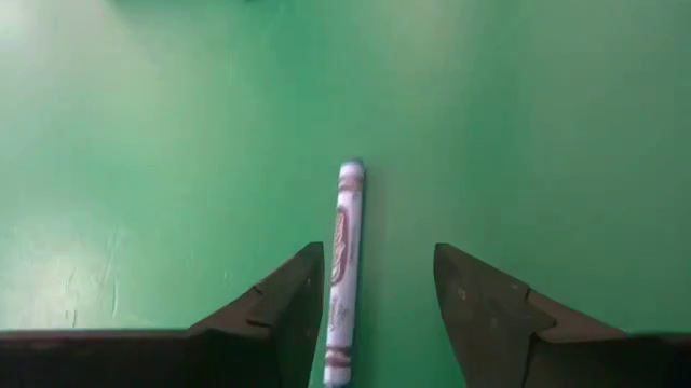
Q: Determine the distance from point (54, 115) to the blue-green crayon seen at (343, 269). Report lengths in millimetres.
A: 191 millimetres
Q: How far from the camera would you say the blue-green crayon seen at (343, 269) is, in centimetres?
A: 12.1 centimetres
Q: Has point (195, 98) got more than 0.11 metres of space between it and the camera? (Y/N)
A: Y
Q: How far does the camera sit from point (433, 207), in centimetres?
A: 12.8 centimetres
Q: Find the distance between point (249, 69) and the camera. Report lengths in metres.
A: 0.172 metres
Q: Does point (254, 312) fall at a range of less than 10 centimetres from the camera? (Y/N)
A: Y
